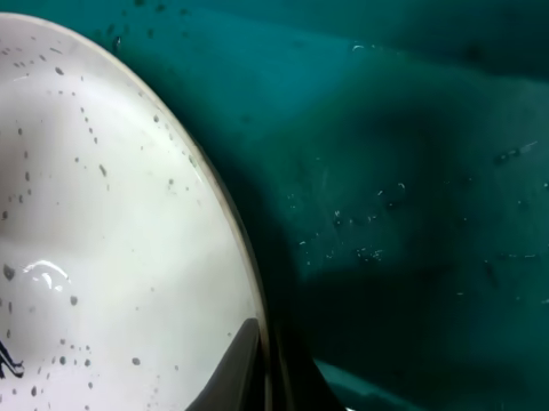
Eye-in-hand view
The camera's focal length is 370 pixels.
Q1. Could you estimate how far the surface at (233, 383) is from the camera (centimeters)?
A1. 6.2 centimeters

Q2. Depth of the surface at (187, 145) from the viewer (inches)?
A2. 4.0 inches

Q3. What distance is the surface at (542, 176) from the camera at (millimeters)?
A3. 78 millimeters

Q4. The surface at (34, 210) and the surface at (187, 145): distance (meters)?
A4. 0.067 meters

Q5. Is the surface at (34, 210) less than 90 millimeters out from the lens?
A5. No

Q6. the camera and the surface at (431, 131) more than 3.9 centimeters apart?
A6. Yes

